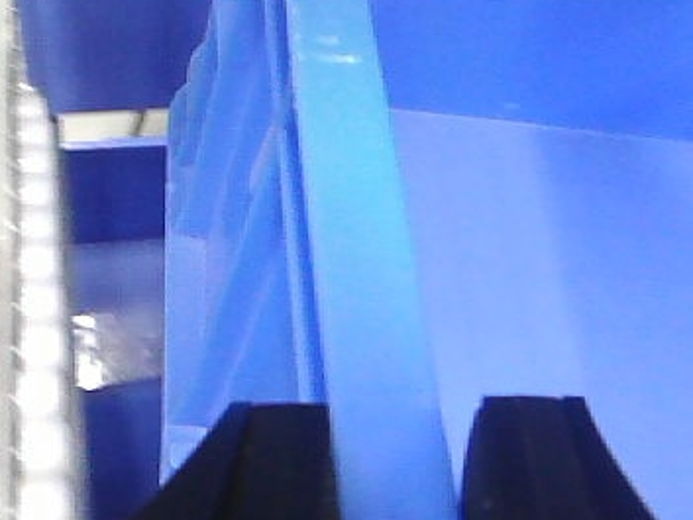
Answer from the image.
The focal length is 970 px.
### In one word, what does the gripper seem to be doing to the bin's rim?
Grasping

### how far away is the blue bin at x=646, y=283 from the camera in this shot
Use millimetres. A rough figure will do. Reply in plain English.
The depth of the blue bin at x=646, y=283 is 363 millimetres.

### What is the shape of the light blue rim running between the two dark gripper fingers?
A long, straight strip

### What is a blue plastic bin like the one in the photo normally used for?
Storing or carrying items

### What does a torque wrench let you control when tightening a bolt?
How tightly it is turned

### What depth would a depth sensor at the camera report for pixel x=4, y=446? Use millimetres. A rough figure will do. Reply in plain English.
The range from the camera to pixel x=4, y=446 is 475 millimetres.

